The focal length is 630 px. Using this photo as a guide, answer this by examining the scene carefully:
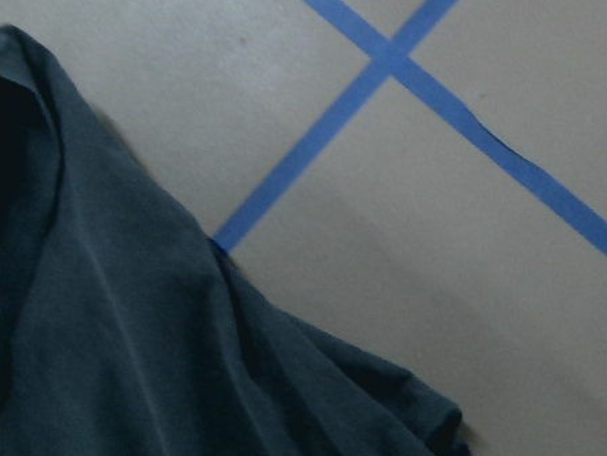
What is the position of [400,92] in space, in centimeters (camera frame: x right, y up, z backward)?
(3.8, 5.4, -25.2)

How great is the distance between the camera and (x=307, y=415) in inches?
8.76

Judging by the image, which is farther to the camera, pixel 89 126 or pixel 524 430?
pixel 89 126

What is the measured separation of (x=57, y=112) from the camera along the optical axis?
25.5 cm

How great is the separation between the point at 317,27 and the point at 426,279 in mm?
111

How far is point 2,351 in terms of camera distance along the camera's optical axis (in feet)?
0.809

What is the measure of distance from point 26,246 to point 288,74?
0.126m

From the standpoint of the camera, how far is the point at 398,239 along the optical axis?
0.246 m

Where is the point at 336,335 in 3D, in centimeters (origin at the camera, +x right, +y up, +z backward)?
(1.3, -4.2, -24.5)

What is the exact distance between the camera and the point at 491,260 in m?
0.240

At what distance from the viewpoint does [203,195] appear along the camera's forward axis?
0.259 meters

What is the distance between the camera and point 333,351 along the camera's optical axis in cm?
23.7

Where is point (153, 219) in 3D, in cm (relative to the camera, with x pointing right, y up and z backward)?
(-5.7, 0.3, -24.0)

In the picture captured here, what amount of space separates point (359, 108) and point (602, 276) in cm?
11.2

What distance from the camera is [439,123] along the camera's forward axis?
0.814 ft

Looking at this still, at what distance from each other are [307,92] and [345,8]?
37mm

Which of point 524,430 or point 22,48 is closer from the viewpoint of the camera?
point 524,430

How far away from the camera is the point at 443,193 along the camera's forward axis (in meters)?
0.245

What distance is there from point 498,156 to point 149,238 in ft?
0.449

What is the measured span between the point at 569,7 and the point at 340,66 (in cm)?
9.1
